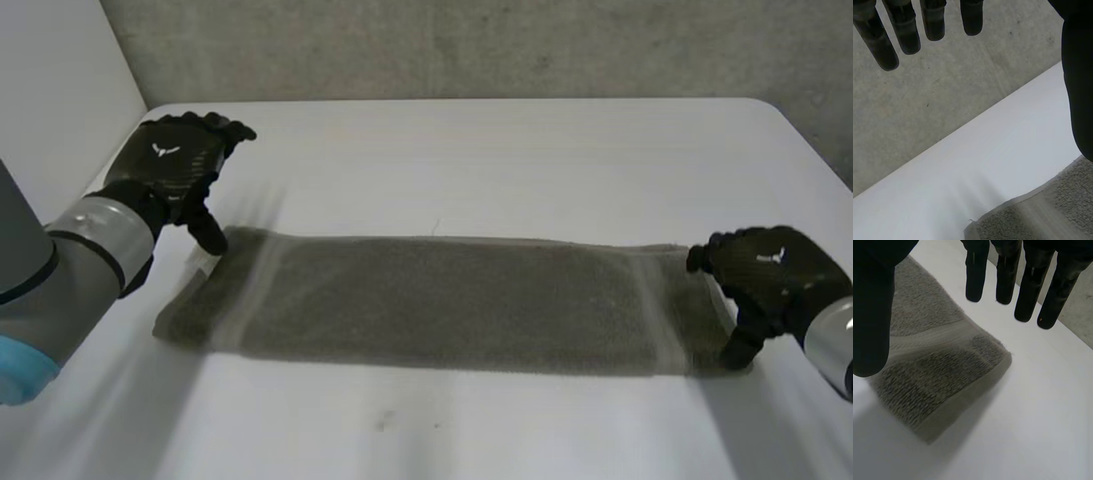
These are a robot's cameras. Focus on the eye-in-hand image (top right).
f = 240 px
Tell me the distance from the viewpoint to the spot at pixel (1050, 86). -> approximately 575 mm
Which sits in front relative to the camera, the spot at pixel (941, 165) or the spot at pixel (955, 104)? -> the spot at pixel (941, 165)
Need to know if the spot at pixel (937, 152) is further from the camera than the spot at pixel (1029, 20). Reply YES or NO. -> NO
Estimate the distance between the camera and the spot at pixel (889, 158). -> approximately 614 mm
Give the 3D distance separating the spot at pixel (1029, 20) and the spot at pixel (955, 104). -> approximately 329 mm
